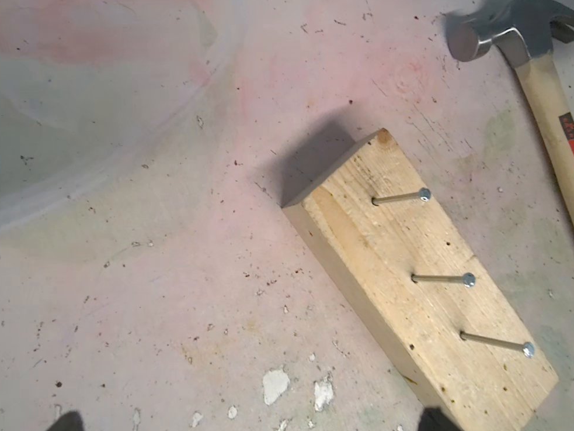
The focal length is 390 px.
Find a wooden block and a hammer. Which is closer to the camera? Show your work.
Wooden block: pixel (369, 243), depth ≈ 24.7 cm
Hammer: pixel (533, 19), depth ≈ 32.6 cm
Depths: 24.7 < 32.6
Closer: wooden block
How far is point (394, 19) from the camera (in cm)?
32.0
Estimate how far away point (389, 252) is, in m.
0.25
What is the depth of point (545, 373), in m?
0.27
